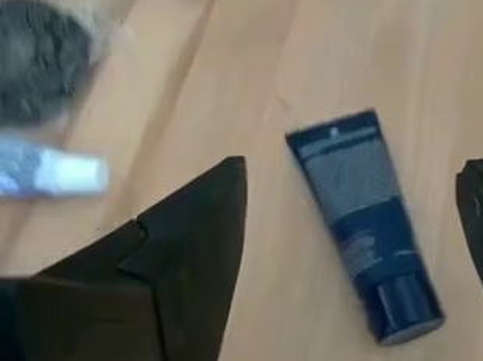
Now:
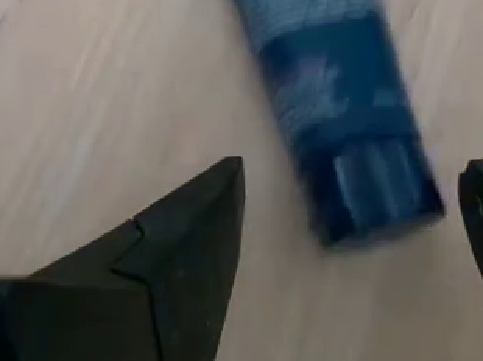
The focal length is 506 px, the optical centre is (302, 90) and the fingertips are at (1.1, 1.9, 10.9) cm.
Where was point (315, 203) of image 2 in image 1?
[369, 314]
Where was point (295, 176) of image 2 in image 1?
[359, 296]
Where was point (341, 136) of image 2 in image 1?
[381, 277]
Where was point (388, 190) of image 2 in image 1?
[410, 306]
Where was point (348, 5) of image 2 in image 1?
[380, 193]
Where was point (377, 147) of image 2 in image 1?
[402, 279]
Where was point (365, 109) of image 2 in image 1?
[393, 259]
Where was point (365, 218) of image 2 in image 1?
[398, 324]
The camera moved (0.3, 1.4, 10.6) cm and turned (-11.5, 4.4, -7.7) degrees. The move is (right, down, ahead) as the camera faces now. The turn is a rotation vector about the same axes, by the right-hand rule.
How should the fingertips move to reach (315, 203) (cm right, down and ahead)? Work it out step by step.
Same point in image 1: (369, 314)
Lens distortion: too large to triangulate
Depth ~ 10.3 cm
Right of the camera = (x - centre x) * depth / focal length = (315 - 302) * 10.3 / 506 = 0.3 cm
Down from the camera = (y - centre y) * depth / focal length = (203 - 90) * 10.3 / 506 = 2.3 cm
Offset = (right, down, depth) - fingertips = (0.3, 2.3, 10.3) - (1.1, 1.9, 10.9) = (-0.8, 0.4, -0.6) cm
Is that point where the fingertips would close? yes
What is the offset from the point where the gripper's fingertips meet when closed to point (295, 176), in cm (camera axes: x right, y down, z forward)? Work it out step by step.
Same point in image 1: (359, 296)
Lens distortion: too large to triangulate
Depth ~ 12.4 cm
Right of the camera = (x - centre x) * depth / focal length = (295 - 302) * 12.4 / 506 = -0.2 cm
Down from the camera = (y - centre y) * depth / focal length = (176 - 90) * 12.4 / 506 = 2.1 cm
Offset = (right, down, depth) - fingertips = (-0.2, 2.1, 12.4) - (1.1, 1.9, 10.9) = (-1.3, 0.2, 1.5) cm
Is that point where the fingertips would close? maybe
